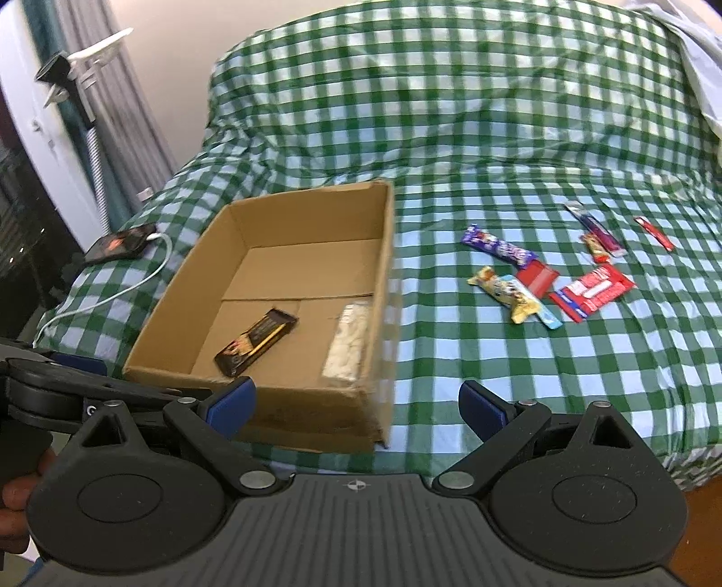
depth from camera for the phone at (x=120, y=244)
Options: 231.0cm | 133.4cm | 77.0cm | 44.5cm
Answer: 44.5cm
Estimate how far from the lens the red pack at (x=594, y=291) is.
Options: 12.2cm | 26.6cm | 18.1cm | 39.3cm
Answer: 39.3cm
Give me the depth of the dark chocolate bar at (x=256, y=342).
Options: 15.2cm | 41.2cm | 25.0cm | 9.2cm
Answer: 41.2cm
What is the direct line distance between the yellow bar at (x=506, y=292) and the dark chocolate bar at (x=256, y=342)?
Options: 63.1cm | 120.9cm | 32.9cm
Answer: 32.9cm
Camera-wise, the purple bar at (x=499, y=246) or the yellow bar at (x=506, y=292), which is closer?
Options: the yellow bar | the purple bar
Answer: the yellow bar
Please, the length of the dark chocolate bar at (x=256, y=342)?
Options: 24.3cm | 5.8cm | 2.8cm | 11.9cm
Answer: 11.9cm
